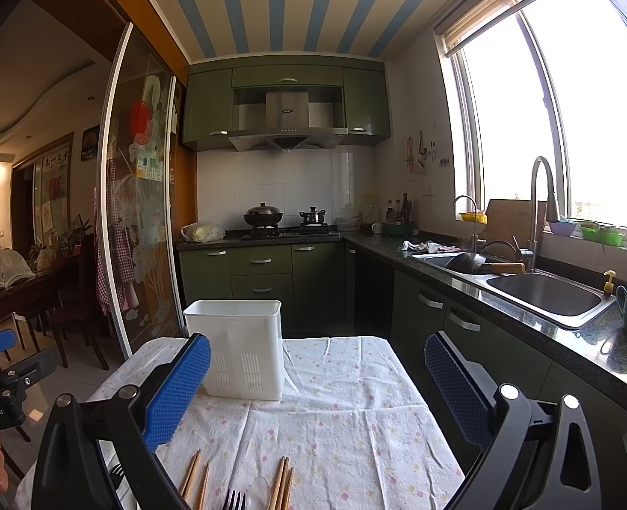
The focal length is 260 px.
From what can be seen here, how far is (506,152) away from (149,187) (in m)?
2.133

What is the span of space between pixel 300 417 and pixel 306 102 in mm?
2244

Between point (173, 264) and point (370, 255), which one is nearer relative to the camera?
point (370, 255)

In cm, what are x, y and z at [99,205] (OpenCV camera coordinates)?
(-95.9, -22.9, 87.5)

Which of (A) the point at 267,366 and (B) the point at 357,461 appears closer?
(B) the point at 357,461

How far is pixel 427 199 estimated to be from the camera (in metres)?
1.731

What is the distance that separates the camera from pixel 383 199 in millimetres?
2328

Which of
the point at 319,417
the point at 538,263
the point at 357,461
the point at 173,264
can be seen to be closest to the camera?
the point at 357,461

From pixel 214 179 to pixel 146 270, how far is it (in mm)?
1223

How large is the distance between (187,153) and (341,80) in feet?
4.894

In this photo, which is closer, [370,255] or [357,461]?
[357,461]

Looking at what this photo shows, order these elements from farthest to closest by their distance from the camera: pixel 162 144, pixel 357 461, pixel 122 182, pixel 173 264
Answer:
pixel 173 264 > pixel 162 144 > pixel 122 182 > pixel 357 461

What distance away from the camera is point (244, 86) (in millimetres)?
1808

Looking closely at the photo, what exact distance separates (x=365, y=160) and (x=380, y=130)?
442mm

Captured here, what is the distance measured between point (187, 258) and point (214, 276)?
25.4 centimetres

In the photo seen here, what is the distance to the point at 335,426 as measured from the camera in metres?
0.314

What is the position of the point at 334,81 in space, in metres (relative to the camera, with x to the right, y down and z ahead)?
(0.178, -1.475, 1.888)

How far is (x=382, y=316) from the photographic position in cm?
125.5

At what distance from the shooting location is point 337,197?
2.456 m

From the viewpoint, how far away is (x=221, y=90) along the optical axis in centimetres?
179.1

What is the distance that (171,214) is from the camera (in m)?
1.740

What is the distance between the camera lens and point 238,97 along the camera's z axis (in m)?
2.007

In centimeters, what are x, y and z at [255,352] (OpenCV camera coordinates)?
(-8.2, 13.8, 35.3)
